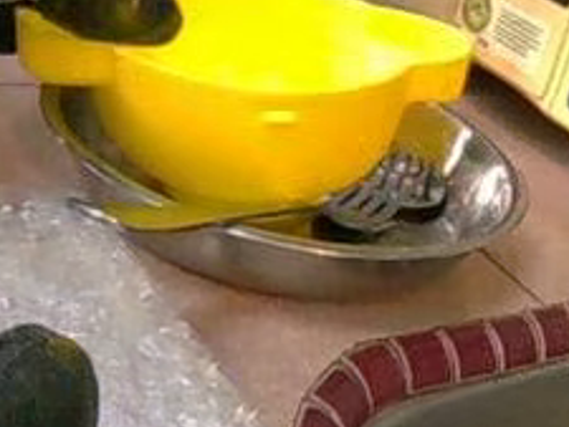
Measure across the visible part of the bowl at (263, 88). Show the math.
Real span ≈ 12.3 cm
Opposite edges: (82, 88), (461, 88)
Span in pixels = 461 - 82 = 379 px
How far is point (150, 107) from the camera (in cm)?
29.4
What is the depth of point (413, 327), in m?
0.313
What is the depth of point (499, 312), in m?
0.335
